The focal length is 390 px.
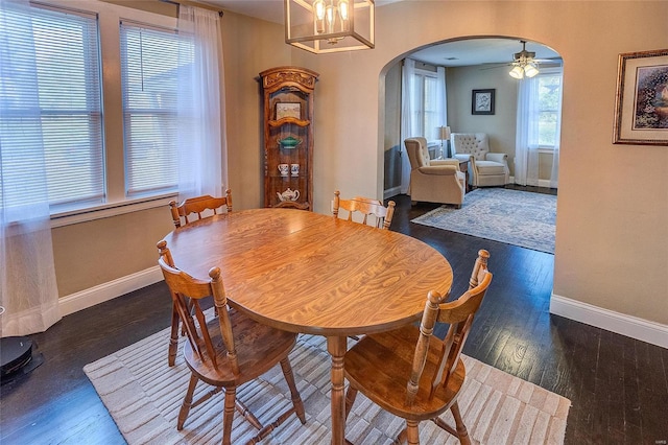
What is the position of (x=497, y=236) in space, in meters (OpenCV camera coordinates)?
(2.00, 0.17, 4.83)

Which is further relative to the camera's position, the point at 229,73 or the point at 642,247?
the point at 229,73

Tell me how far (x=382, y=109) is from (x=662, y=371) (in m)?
3.04

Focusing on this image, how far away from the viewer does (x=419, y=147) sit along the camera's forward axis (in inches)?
254

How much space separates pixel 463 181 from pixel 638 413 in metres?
5.16

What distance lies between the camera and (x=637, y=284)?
2.63 metres

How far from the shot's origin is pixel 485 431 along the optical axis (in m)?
1.84

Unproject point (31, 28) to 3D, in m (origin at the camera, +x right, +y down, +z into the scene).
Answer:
(-1.94, -1.24, 2.53)

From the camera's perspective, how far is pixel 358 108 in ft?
13.5

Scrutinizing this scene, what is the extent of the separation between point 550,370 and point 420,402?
1384 millimetres

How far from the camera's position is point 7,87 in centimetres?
244

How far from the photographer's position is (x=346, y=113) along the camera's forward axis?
422 cm

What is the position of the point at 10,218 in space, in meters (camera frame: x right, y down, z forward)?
(-2.07, -0.02, 2.53)

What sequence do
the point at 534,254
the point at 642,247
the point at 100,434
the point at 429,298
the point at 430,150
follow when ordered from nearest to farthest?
the point at 429,298
the point at 100,434
the point at 642,247
the point at 534,254
the point at 430,150

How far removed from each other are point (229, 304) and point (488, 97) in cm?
863

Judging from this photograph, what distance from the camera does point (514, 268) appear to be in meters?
3.85

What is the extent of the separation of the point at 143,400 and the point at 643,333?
3.10m

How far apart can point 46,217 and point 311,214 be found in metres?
1.80

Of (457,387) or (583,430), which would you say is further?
(583,430)

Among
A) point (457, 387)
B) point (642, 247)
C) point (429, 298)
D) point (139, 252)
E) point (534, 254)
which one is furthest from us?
point (534, 254)

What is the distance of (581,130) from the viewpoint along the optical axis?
2734 millimetres

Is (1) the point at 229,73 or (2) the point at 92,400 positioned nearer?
(2) the point at 92,400

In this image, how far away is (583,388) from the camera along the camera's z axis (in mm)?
2150
